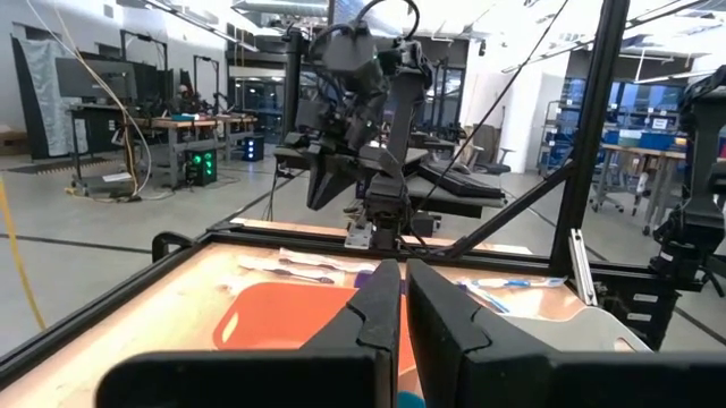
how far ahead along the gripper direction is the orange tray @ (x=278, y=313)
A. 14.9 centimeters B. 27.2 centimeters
B. 27.2 centimeters
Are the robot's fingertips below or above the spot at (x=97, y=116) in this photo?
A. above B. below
B. below
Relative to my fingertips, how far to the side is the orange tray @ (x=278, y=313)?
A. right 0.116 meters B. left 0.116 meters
B. left 0.116 meters
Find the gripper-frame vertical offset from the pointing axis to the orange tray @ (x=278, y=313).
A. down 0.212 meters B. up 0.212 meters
A. down 0.212 meters
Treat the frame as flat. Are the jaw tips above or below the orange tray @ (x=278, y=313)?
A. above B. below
A. above
